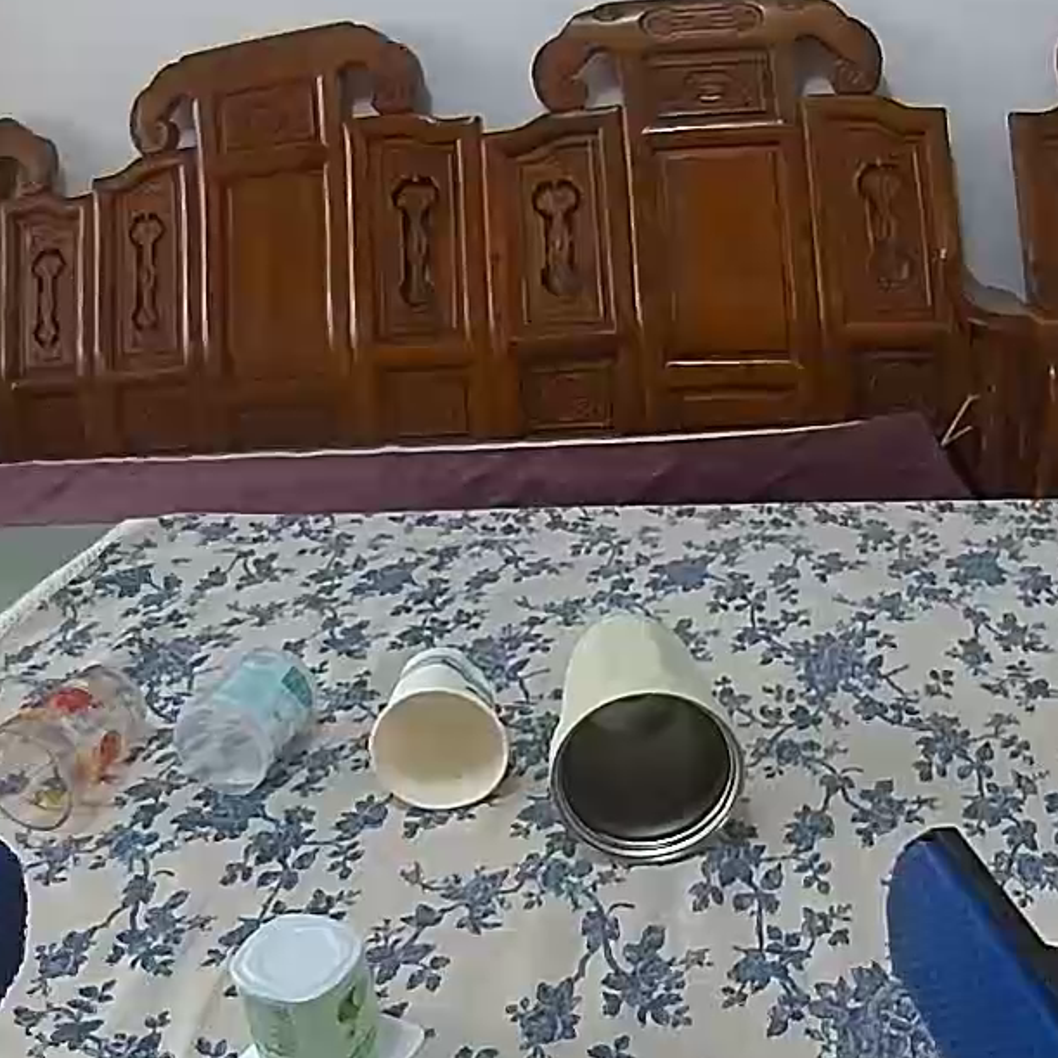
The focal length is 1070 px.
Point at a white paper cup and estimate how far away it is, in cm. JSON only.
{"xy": [438, 731], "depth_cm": 55.1}
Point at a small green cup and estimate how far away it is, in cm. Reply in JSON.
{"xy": [309, 1008], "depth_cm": 35.4}
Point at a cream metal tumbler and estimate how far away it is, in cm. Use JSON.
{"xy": [641, 740], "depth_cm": 51.3}
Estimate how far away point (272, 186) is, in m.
1.661
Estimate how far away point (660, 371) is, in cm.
153.1
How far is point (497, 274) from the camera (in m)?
1.586
